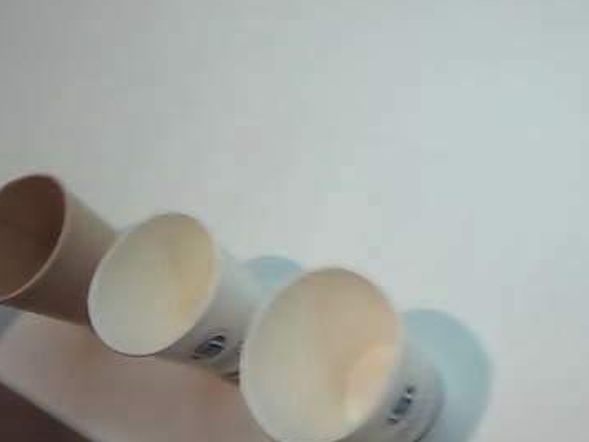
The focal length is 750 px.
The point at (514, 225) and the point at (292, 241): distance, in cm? Approx. 13 cm.
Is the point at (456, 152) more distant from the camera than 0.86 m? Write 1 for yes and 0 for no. 0
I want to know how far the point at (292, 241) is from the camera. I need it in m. Approx. 0.45 m.
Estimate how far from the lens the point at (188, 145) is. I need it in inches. Approx. 21 in.
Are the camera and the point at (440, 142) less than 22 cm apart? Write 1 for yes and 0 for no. 0
